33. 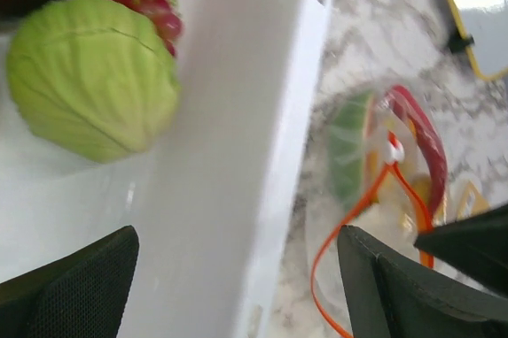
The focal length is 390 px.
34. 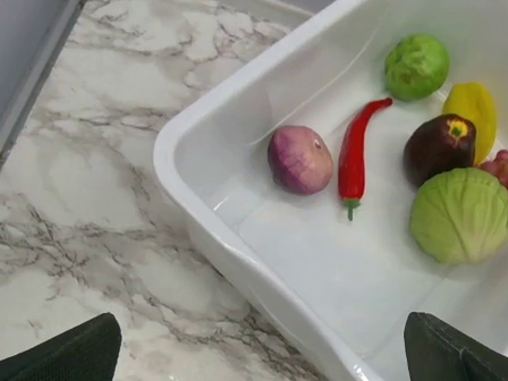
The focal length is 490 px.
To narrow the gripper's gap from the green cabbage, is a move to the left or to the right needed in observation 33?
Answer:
left
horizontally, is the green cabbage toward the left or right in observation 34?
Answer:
right
